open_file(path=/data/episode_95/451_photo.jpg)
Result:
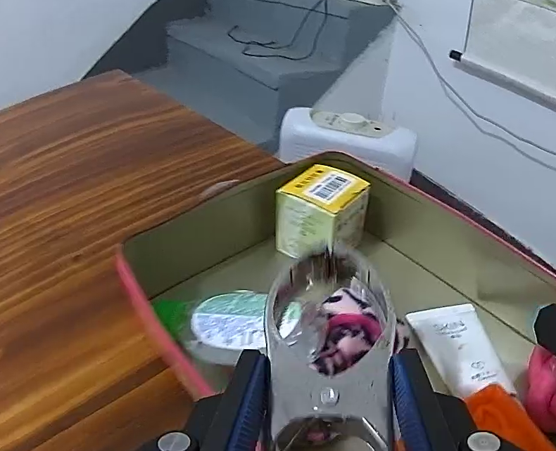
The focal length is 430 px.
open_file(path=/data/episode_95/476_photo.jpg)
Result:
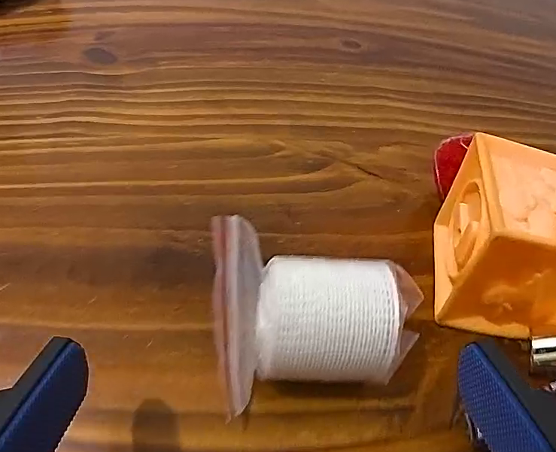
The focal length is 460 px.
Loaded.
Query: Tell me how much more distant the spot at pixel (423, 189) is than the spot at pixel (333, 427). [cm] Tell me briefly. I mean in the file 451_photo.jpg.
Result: 127.5 cm behind.
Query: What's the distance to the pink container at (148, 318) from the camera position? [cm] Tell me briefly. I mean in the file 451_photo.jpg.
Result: The pink container at (148, 318) sits about 20.6 cm away.
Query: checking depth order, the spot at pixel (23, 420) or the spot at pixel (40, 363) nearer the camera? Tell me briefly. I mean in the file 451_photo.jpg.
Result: I'd say the spot at pixel (23, 420).
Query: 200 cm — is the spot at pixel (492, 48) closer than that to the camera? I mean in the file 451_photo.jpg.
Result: yes
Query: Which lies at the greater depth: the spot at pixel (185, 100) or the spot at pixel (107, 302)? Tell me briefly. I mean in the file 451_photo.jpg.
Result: I think the spot at pixel (185, 100).
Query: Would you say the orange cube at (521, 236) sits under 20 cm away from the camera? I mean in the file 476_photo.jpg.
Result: yes
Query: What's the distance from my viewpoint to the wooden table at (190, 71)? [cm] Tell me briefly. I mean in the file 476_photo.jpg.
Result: Its depth is about 26.5 cm.
